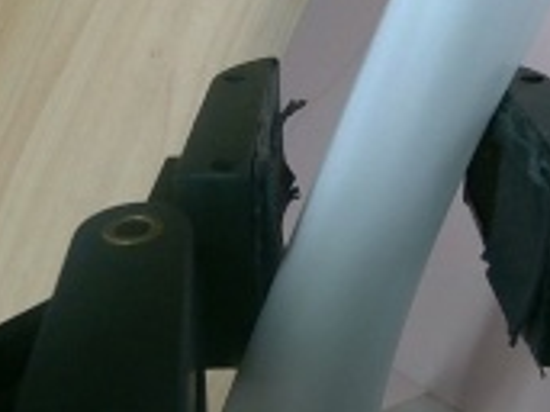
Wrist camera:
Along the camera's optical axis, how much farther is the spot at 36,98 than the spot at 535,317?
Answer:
~0.268 m.
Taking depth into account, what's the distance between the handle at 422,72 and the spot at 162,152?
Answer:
~0.267 m.
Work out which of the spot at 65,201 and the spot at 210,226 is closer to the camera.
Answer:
The spot at 210,226.
